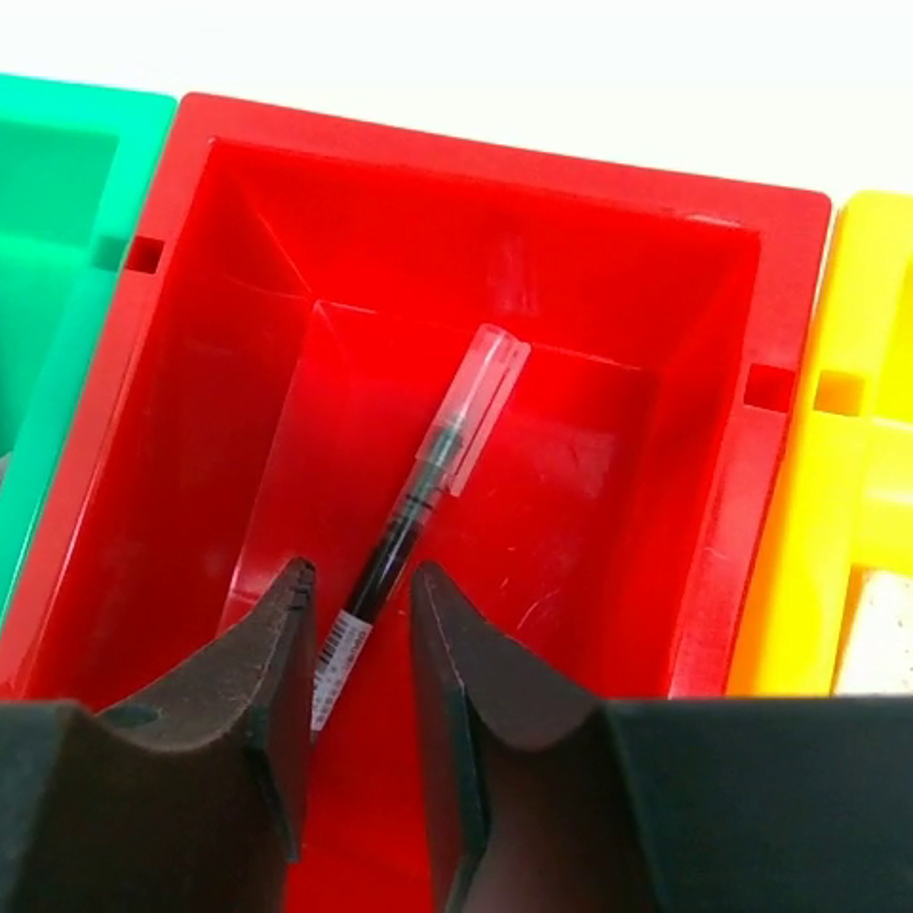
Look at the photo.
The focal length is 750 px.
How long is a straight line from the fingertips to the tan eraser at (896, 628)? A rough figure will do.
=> 12 centimetres from the fingertips.
